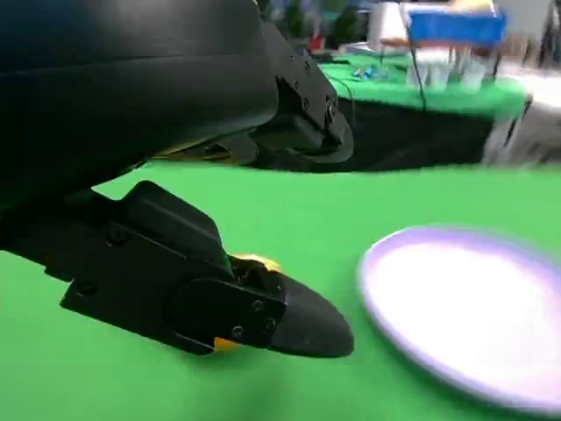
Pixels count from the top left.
How far is the spot at pixel x=351, y=404 to the spot at pixel x=63, y=319 (millimetres)? Leave out the unit.
238

Estimate how far from the lens the spot at pixel x=493, y=254 is. Measure in millimetres. Leave out the unit.
343

Can you tell me which is farther away, the spot at pixel x=510, y=353 or the spot at pixel x=32, y=274?
spot at pixel x=32, y=274

Which of these is closer to the viewer: the spot at pixel x=468, y=384 or the spot at pixel x=63, y=319?
spot at pixel x=468, y=384

Range to the spot at pixel x=351, y=404 (millimetres)? Leave out the unit.
214

